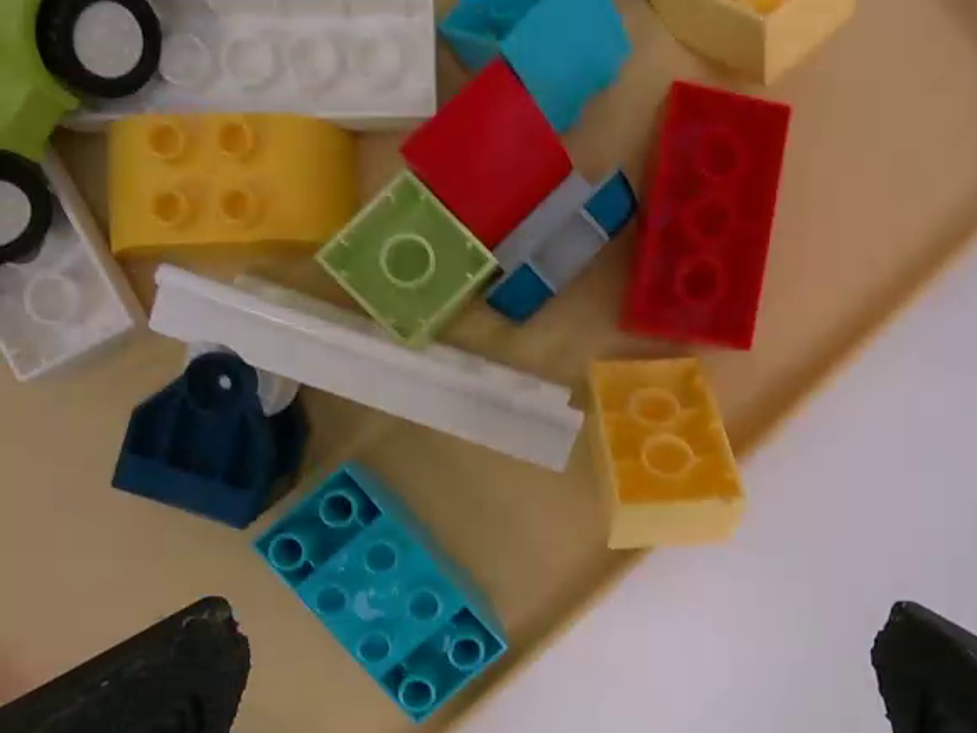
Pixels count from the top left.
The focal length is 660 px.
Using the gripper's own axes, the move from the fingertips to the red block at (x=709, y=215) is 3.9 centimetres to the right, 4.0 centimetres up and 10.3 centimetres forward.
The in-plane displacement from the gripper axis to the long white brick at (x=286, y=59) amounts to 6.9 centimetres to the left and 7.7 centimetres up.
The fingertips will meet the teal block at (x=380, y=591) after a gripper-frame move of 4.5 centimetres to the left, 4.5 centimetres down and 5.8 centimetres forward.
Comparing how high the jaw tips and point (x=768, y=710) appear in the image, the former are higher.
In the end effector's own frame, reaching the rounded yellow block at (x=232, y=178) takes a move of 8.0 centimetres to the left, 5.0 centimetres up and 9.8 centimetres forward.
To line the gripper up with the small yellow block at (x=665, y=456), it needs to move 2.7 centimetres to the right.
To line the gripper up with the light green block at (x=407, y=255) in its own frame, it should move 3.7 centimetres to the left and 3.2 centimetres up.
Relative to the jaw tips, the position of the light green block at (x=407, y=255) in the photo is higher.
